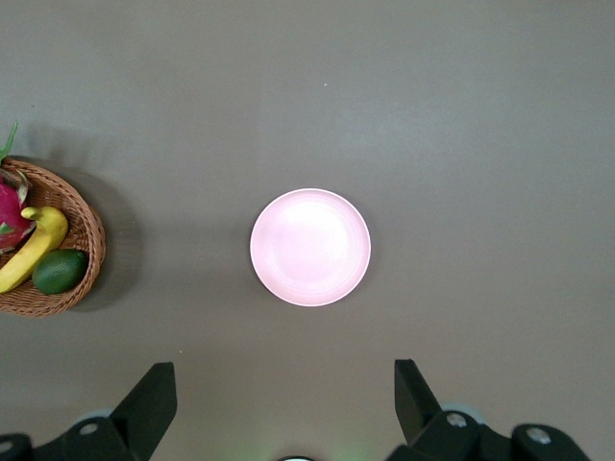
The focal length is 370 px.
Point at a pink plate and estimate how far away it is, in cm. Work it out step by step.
Location: (310, 247)
Opposite edges: (250, 247), (370, 247)
Apparent size = 370 - 250 = 120 px
True size ≈ 19.8 cm
Distance = focal length * true size / apparent size = 370 * 19.8 / 120 = 61.0 cm
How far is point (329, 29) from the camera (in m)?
0.578
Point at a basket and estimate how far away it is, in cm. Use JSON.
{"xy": [50, 191], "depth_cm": 60.2}
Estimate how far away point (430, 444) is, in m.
0.093
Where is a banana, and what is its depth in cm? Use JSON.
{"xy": [52, 225], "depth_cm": 57.7}
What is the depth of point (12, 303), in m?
0.608
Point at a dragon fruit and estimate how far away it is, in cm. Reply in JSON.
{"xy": [15, 226], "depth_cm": 56.5}
